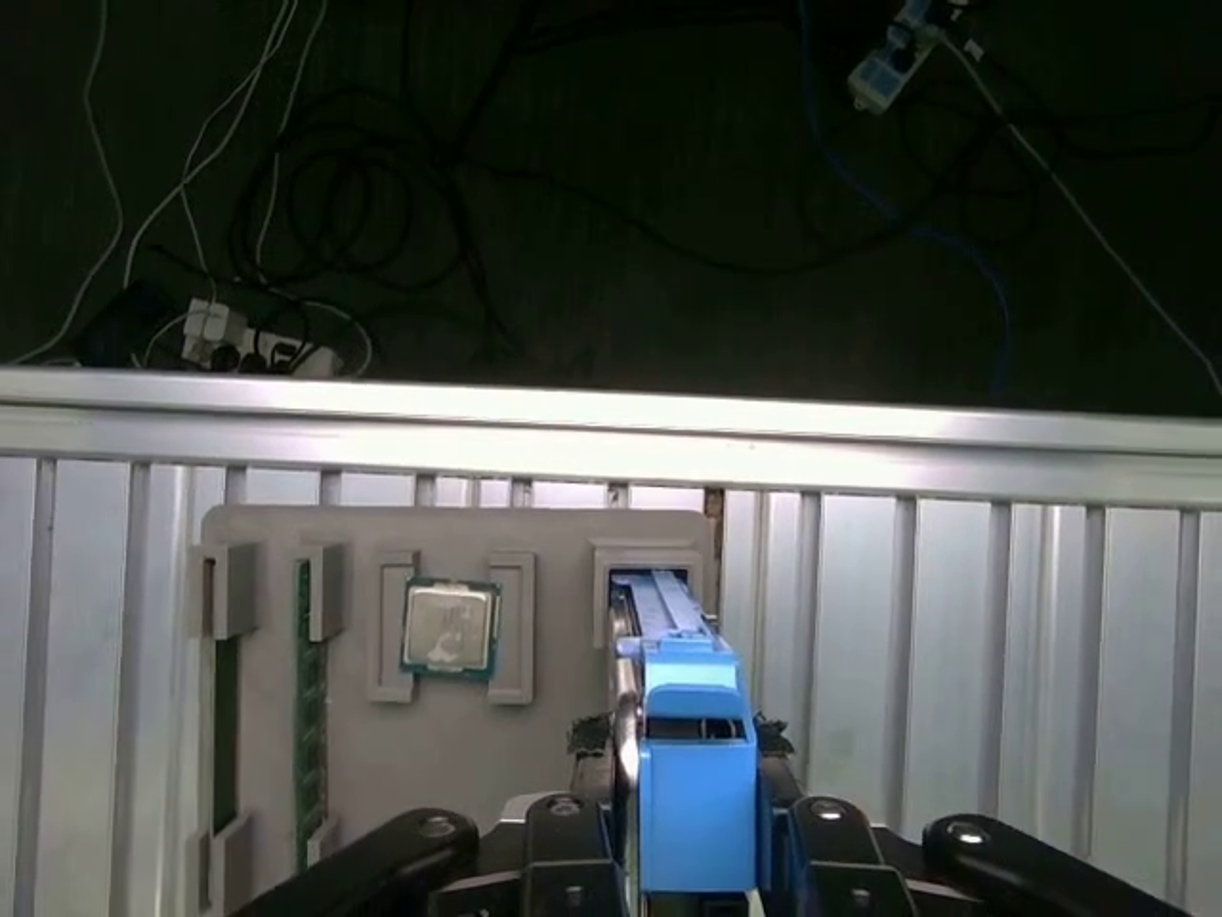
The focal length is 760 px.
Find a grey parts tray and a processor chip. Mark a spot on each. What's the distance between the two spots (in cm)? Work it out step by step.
Grey parts tray: at (365, 541), depth ≈ 30.1 cm
Processor chip: at (453, 627), depth ≈ 29.0 cm
Gap in the image plane ≈ 4.9 cm
Depth gap = 30.1 - 29.0 = 1.1 cm
Total distance = √(gap in the image plane² + depth gap²) = √(4.9² + 1.1²) = 5.0 cm
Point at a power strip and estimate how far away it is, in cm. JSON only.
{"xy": [251, 342], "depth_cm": 111.0}
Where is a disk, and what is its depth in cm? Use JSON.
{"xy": [688, 755], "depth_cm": 13.3}
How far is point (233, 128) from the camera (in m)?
1.149
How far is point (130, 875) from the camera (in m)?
0.309
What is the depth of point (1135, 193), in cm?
113.6
